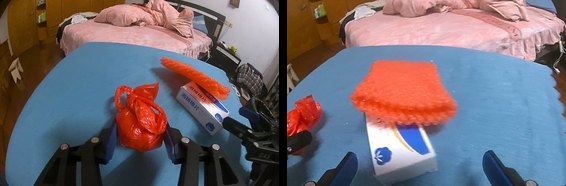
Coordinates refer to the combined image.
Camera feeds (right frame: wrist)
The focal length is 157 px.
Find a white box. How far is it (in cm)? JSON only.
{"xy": [402, 153], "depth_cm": 12.9}
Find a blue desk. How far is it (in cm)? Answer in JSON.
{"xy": [496, 99], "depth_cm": 20.1}
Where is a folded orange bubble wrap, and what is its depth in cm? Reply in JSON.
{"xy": [402, 94], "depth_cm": 14.1}
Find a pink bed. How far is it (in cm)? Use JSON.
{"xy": [445, 28], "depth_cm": 59.4}
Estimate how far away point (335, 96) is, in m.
0.260
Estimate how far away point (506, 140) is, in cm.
15.5
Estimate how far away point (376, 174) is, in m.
0.116
